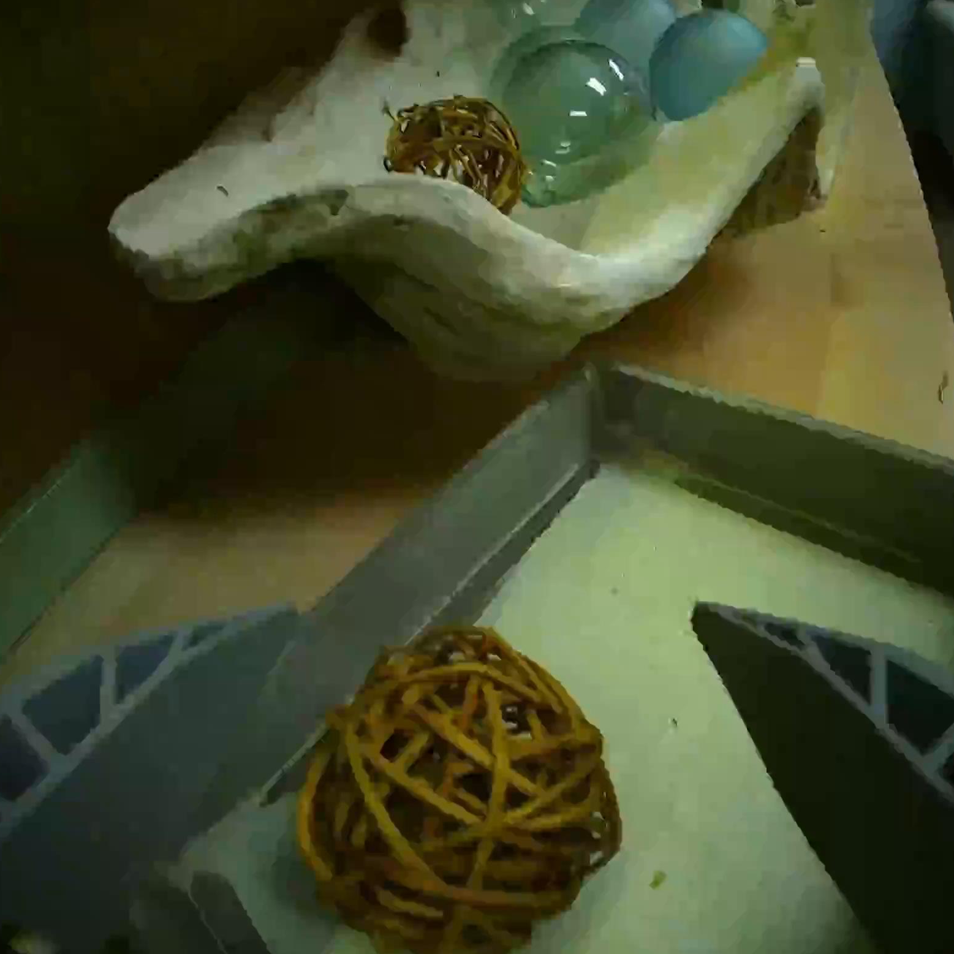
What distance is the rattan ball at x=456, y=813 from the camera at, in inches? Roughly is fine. 5 inches.
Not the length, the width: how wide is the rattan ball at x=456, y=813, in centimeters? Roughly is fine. 8 centimeters.
